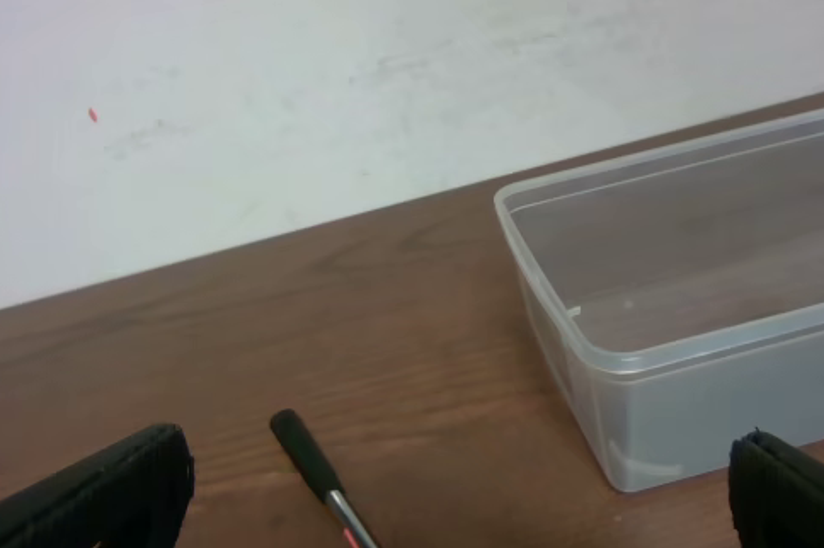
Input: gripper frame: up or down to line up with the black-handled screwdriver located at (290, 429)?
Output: down
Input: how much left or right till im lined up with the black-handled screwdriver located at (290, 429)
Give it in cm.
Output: 10.6 cm left
